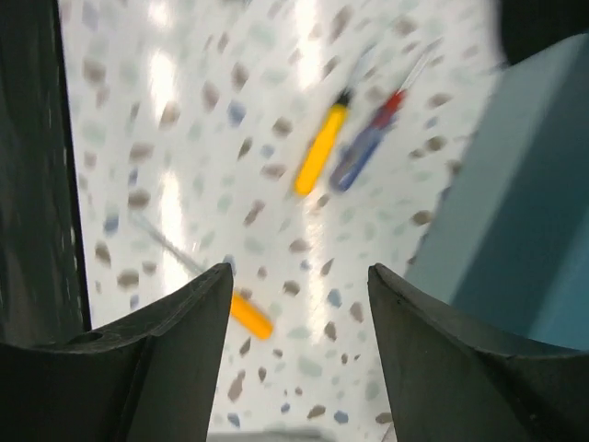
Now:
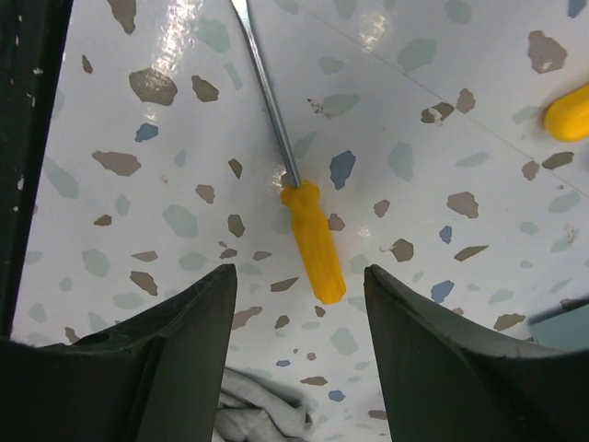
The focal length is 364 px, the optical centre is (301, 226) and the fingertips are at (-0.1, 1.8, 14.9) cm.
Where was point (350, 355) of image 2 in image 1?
[322, 375]
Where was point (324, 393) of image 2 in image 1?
[331, 420]
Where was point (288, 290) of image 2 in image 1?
[251, 349]
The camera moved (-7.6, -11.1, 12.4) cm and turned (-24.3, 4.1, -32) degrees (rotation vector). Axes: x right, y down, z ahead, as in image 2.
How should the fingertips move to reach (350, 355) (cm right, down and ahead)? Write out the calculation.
Match in image 1: (322, 375)
Lens distortion: small
With the camera's turn undone = (322, 375) rotated by (24.3, -4.1, 32) degrees = (261, 203)
Parallax in y = 203 - 355 = -152 px
Pixels from centre = 203 - 226 = -23 px
Depth = (focal length × move down - pixels from centre × move ahead) / parallax = (364 × (-11.1) - (-23) × 12.4) / (-152) = (-4040.4 - (-285.2)) / (-152) = -3755.2 / (-152) = 24.7 cm
Right of the camera = (x - centre x) × depth / focal length = (350 - 301) × 24.7 / 364 = 3.3 cm
Down from the camera = (y - centre y) × depth / focal length = (355 - 226) × 24.7 / 364 = 8.8 cm
Offset = (right, down, depth) - fingertips = (3.3, 8.8, 24.7) - (-0.1, 1.8, 14.9) = (3.4, 7.0, 9.8) cm
If I closed now, would that point be between the fingertips? no
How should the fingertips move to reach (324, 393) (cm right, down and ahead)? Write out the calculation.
Match in image 1: (331, 420)
Lens distortion: small
With the camera's turn undone = (331, 420) rotated by (24.3, -4.1, 32) degrees = (248, 239)
Parallax in y = 239 - 393 = -154 px
Pixels from centre = 239 - 226 = 13 px
Depth = (focal length × move down - pixels from centre × move ahead) / parallax = (364 × (-11.1) - 13 × 12.4) / (-154) = (-4040.4 - 161.2) / (-154) = -4201.6 / (-154) = 27.3 cm
Right of the camera = (x - centre x) × depth / focal length = (324 - 301) × 27.3 / 364 = 1.7 cm
Down from the camera = (y - centre y) × depth / focal length = (393 - 226) × 27.3 / 364 = 12.5 cm
Offset = (right, down, depth) - fingertips = (1.7, 12.5, 27.3) - (-0.1, 1.8, 14.9) = (1.8, 10.7, 12.4) cm
If I closed now, would that point be between the fingertips? no
